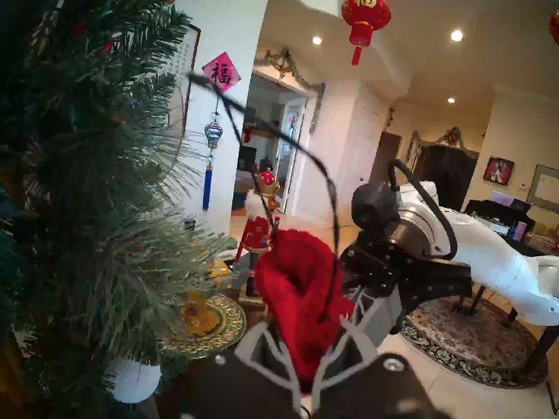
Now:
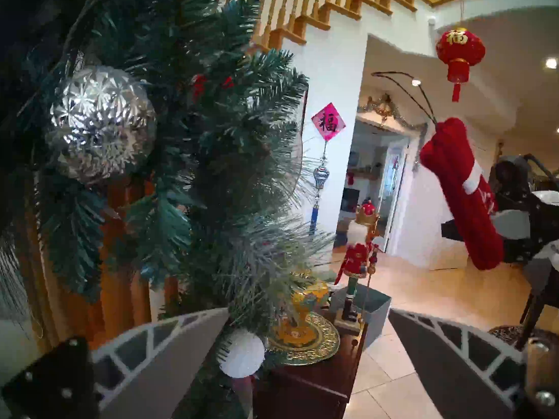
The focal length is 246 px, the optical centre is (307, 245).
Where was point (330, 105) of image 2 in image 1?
[224, 54]
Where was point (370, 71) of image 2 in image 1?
[270, 22]
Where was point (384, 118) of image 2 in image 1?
[282, 74]
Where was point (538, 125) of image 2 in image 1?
[430, 94]
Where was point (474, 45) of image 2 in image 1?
[381, 10]
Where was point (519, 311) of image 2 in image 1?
hidden
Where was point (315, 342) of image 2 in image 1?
[220, 326]
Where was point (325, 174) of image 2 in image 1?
[218, 131]
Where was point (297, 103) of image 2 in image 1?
[173, 49]
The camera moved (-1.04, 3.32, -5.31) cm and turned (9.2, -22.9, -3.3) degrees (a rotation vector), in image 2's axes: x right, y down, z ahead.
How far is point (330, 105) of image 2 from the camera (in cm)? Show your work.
Match in image 1: (224, 54)
Lens distortion: too large to triangulate
Estimated depth ≈ 185.4 cm
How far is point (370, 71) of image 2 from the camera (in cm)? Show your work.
Match in image 1: (270, 22)
Lens distortion: too large to triangulate
Estimated depth ≈ 257.1 cm
